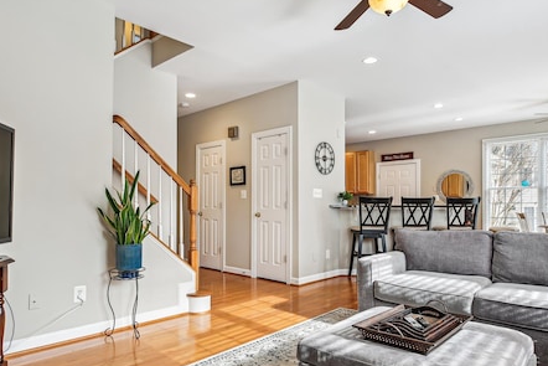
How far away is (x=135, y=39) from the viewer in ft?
15.3

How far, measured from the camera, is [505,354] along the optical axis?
1550mm

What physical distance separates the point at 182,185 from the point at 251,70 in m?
1.77

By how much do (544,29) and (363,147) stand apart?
19.8ft

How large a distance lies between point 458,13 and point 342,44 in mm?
1055

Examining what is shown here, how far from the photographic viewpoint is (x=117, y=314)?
3042mm

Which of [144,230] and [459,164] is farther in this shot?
[459,164]

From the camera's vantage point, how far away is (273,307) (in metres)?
3.71

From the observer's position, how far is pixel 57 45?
2.90m

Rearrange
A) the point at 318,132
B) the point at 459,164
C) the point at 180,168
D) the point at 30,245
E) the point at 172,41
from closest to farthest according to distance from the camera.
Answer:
the point at 30,245 < the point at 172,41 < the point at 318,132 < the point at 180,168 < the point at 459,164

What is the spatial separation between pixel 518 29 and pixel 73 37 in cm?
387

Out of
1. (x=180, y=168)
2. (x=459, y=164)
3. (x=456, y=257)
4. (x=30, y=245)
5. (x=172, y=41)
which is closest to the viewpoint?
(x=30, y=245)

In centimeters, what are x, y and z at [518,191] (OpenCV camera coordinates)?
(472, 18, 719)

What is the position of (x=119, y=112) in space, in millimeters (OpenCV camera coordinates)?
(-1707, -771, 4196)

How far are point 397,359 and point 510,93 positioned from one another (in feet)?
17.6

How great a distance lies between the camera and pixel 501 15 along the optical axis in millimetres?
3304

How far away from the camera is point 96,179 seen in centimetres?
300

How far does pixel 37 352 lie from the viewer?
8.37 ft

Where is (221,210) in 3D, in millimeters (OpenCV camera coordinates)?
(-832, 444, 5890)

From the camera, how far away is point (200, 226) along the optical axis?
625 centimetres

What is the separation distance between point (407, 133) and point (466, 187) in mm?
1738

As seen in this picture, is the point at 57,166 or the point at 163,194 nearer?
the point at 57,166

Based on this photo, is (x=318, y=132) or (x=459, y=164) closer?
(x=318, y=132)
